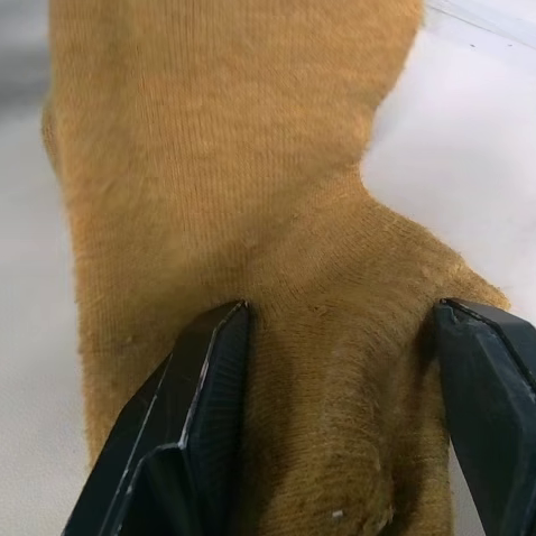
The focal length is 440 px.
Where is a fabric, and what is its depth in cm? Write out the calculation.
Pixel: (209, 120)
Opposite edges: (75, 266), (465, 266)
Size in the image = 465 - 75 = 390 px
Real size ~ 8.3 cm
Distance from the camera = focal length * real size / size in the image = 440 * 8.3 / 390 = 9.4 cm
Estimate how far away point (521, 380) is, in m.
0.065
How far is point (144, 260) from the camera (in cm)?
9.0
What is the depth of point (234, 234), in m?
0.101
